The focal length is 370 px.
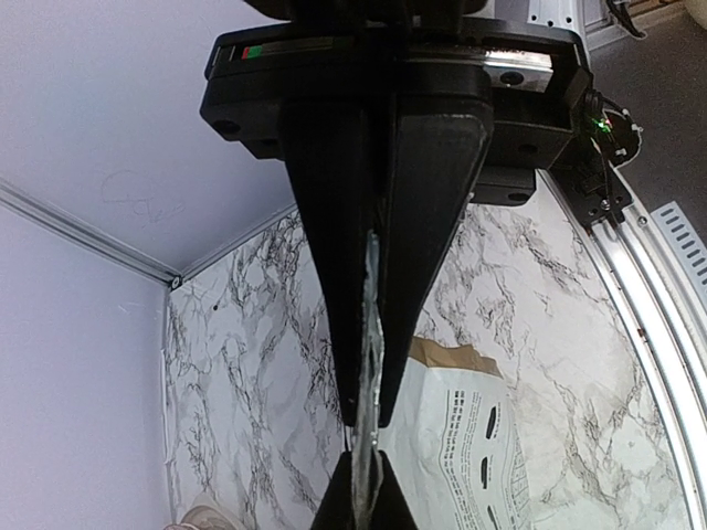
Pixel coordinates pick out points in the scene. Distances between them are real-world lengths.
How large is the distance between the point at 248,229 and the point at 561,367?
567 millimetres

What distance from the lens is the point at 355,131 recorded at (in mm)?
75

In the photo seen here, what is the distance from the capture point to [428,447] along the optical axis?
0.445 ft

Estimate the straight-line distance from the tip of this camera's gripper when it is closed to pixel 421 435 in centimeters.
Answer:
4.9

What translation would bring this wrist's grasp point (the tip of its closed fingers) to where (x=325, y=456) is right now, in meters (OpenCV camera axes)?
(-0.043, 0.168, 0.318)

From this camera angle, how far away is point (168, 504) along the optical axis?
0.51 m

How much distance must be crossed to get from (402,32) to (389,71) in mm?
13

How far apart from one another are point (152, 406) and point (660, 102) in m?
0.96

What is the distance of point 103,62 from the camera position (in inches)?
14.41

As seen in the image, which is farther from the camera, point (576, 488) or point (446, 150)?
point (576, 488)

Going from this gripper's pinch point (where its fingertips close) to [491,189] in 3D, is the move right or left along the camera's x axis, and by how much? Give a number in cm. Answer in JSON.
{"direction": "right", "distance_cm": 4.4}

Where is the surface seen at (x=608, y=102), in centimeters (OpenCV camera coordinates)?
(32.6, -22.4, 38.1)

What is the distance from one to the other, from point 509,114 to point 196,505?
603mm

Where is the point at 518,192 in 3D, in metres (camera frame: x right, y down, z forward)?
(0.054, -0.027, 0.118)

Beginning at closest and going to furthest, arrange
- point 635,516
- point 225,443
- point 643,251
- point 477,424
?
point 477,424, point 635,516, point 643,251, point 225,443

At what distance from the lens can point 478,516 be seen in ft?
0.50

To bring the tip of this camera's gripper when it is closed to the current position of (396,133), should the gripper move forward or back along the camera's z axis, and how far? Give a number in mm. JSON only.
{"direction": "back", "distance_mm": 21}

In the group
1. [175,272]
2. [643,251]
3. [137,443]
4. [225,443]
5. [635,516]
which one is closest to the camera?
[635,516]

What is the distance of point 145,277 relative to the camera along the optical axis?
0.72 m

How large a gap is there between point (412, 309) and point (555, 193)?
0.39 meters

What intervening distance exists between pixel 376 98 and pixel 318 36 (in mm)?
26

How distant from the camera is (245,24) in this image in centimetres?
38.8

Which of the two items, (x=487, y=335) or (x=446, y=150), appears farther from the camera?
(x=487, y=335)

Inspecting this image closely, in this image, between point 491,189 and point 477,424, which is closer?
point 491,189

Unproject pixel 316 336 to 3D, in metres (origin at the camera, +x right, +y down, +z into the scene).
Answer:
(-0.058, 0.083, 0.484)

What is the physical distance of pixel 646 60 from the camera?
0.37 metres

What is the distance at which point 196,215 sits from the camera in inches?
25.71
